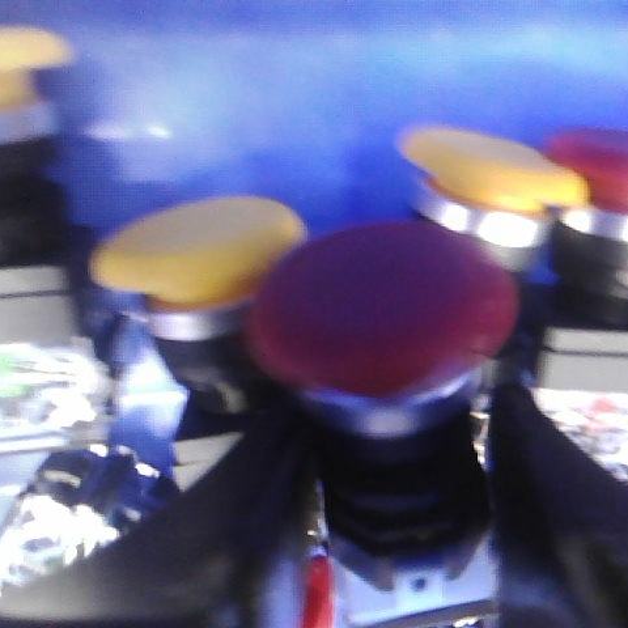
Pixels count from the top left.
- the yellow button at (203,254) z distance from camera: 4.6 in
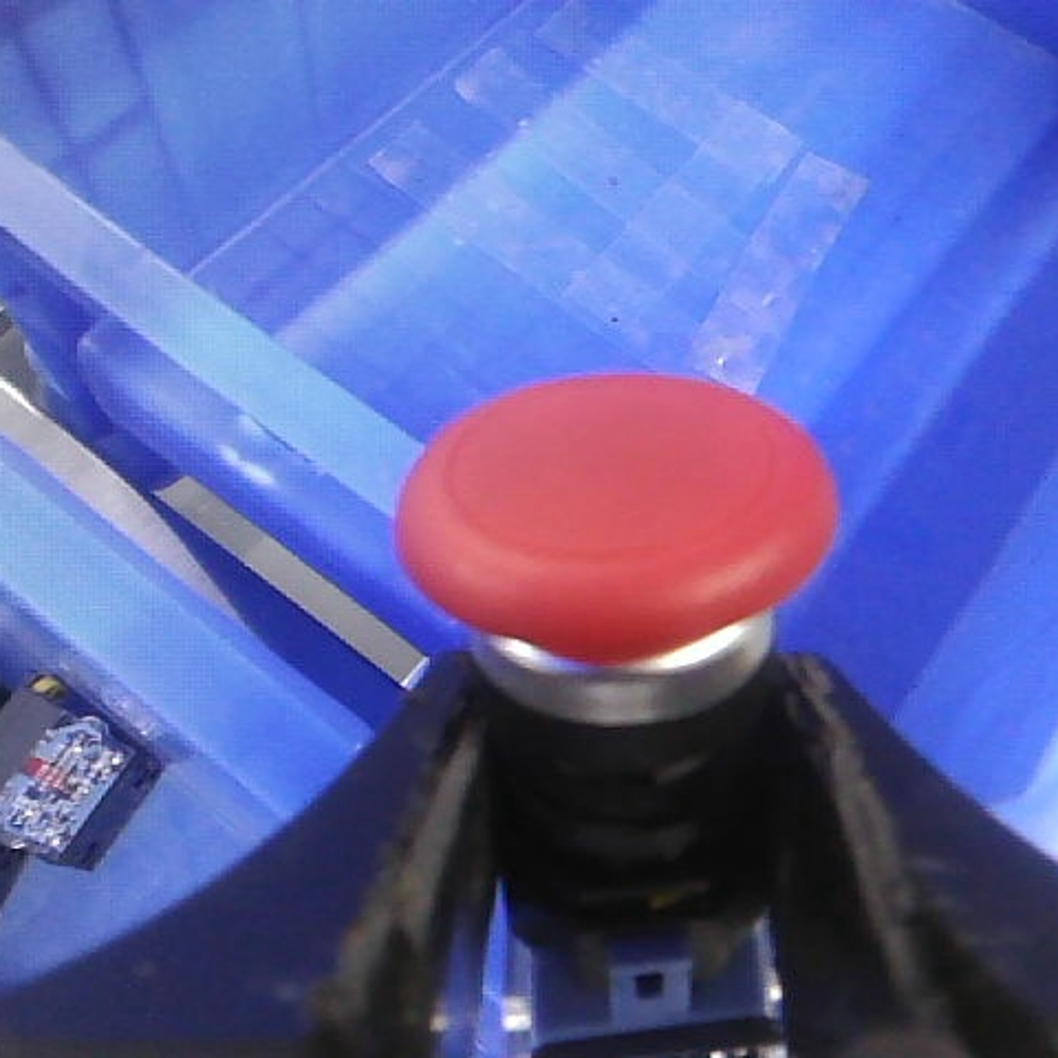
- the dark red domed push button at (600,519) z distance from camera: 3.6 in
